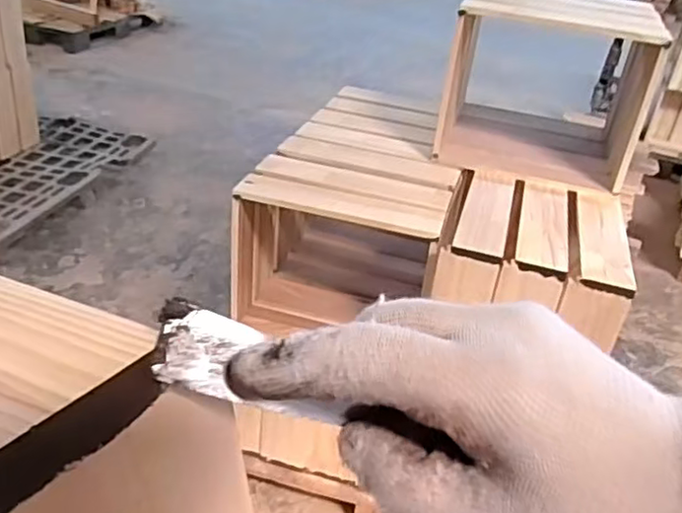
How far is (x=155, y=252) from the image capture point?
2521 millimetres

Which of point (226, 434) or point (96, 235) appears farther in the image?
point (96, 235)

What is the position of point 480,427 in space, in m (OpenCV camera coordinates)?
(0.040, 0.049, 0.186)

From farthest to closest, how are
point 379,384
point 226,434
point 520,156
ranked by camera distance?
point 520,156 > point 226,434 > point 379,384

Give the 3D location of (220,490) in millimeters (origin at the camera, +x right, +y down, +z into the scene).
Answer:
(-45, 88, 245)

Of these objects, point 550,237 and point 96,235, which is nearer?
point 550,237

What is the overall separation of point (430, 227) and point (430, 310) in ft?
3.500

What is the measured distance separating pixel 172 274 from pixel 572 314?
5.243 ft

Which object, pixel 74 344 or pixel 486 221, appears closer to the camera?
pixel 74 344

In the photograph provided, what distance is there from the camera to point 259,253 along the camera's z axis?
1530 millimetres

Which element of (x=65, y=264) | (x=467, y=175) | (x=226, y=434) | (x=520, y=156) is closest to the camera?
(x=226, y=434)

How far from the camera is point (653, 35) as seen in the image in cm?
130.6

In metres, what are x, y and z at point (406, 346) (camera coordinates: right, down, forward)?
(0.019, 0.026, 0.188)

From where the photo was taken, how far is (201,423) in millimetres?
228

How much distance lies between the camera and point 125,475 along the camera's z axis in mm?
203

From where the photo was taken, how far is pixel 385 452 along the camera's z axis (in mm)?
209

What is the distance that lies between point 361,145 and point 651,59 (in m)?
0.651

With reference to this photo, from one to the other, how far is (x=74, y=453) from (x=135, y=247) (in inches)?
97.48

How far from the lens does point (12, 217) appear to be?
7.801ft

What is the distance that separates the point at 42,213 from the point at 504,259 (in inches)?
77.32

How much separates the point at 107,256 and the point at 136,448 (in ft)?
7.928

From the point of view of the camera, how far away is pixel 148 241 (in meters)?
2.590

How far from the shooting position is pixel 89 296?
2.239m
